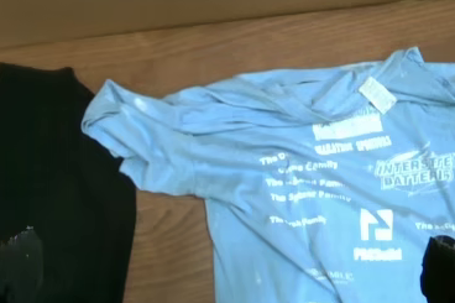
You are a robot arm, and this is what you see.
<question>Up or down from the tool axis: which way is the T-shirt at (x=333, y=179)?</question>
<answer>Shift down.</answer>
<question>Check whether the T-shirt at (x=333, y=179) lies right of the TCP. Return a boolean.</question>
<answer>True</answer>
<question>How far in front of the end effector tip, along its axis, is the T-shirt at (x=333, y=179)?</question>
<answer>Close to 34.0 centimetres.</answer>
